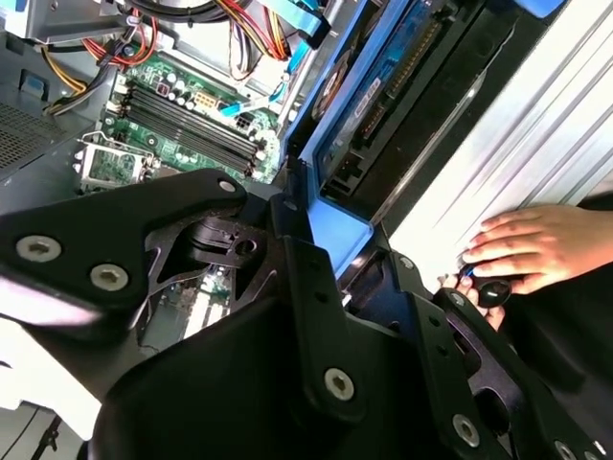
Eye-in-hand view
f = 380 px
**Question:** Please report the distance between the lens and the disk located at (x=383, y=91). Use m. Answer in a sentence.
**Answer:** The disk located at (x=383, y=91) has a depth from the camera of 0.122 m.

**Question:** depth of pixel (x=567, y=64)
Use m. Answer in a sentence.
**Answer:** Seen from the camera, pixel (x=567, y=64) lies at a depth of 0.369 m.

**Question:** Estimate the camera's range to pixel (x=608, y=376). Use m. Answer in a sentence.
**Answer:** The distance between the lens and pixel (x=608, y=376) is 0.512 m.

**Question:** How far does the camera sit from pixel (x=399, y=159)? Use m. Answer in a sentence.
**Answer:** Pixel (x=399, y=159) sits 0.131 m from the camera.

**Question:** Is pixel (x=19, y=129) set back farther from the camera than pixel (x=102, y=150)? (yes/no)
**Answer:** No

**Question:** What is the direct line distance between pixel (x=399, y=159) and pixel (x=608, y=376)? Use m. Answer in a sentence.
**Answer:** The estimated distance from pixel (x=608, y=376) to pixel (x=399, y=159) is 0.585 m.

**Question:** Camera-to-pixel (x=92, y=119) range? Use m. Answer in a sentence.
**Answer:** From the viewpoint of this photo, pixel (x=92, y=119) is 0.384 m away.

